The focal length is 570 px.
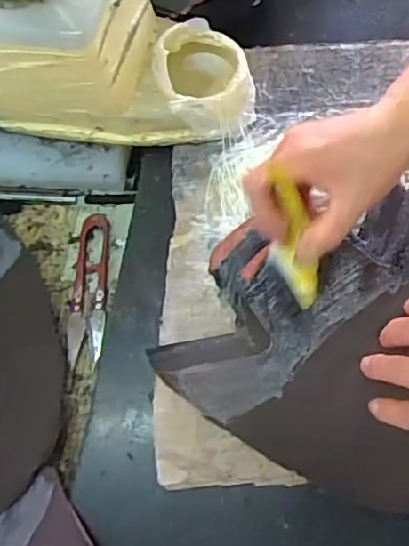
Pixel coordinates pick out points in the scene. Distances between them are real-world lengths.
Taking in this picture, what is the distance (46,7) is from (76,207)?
172 millimetres

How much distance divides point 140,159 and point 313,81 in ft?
0.527

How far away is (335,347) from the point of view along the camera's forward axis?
379 mm

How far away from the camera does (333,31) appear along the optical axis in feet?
1.622

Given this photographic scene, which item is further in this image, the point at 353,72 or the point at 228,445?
the point at 353,72

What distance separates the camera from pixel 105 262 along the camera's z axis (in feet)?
1.549

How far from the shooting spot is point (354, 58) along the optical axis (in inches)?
18.19

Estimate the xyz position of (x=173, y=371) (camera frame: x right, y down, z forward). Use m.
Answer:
(-0.017, 0.060, 0.396)

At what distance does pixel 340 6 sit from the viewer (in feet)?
1.640

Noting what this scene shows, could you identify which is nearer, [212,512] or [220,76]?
[212,512]

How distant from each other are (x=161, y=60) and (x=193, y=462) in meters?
0.269

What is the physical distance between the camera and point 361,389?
0.366 m

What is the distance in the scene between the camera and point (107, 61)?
38.8 cm

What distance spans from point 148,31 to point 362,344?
0.291 metres

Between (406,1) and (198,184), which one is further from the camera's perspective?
(406,1)

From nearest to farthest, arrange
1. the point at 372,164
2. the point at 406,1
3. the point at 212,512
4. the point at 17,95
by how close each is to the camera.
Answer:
1. the point at 372,164
2. the point at 212,512
3. the point at 17,95
4. the point at 406,1

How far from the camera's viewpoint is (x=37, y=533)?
39.3 cm

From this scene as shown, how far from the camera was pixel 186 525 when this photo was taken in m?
0.374

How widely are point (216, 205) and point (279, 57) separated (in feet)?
0.507

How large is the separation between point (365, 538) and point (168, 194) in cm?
26.5

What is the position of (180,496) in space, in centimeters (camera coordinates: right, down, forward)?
(-1.1, 12.9, 37.8)

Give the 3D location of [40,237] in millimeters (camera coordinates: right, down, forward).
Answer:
(-129, -32, 487)

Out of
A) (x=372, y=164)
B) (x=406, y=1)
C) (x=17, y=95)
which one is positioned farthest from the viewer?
(x=406, y=1)
